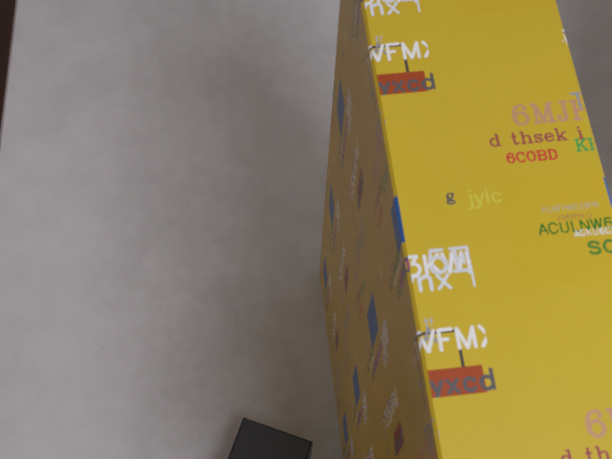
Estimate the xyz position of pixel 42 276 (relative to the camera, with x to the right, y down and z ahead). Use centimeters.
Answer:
(-14.7, 2.6, 51.2)

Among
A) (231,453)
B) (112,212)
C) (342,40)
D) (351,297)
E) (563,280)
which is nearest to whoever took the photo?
(563,280)

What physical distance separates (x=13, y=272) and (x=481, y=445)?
0.372 meters

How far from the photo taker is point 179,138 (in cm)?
55.0

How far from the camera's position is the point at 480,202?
226 mm

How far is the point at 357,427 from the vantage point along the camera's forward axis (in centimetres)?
38.0

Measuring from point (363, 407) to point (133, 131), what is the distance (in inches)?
10.72

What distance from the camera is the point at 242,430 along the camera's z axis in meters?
0.443

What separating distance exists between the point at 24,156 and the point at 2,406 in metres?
0.150

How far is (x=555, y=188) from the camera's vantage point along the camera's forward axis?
0.227m

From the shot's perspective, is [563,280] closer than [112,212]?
Yes

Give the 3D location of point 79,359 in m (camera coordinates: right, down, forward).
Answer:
(-0.122, 0.070, 0.493)

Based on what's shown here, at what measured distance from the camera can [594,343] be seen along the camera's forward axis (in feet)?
0.692

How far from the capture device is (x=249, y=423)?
44.4 centimetres

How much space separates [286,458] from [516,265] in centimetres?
24.8

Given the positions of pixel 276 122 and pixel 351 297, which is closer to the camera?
pixel 351 297

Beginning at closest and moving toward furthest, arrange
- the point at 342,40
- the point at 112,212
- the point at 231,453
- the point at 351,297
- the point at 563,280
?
the point at 563,280, the point at 342,40, the point at 351,297, the point at 231,453, the point at 112,212

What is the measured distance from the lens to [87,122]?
554 millimetres

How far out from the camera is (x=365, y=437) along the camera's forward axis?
1.145 feet

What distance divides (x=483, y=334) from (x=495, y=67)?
74 mm

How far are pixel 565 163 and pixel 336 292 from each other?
0.655 ft

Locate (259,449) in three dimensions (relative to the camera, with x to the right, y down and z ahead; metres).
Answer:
(-0.022, 0.105, 0.439)

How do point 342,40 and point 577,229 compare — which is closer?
point 577,229
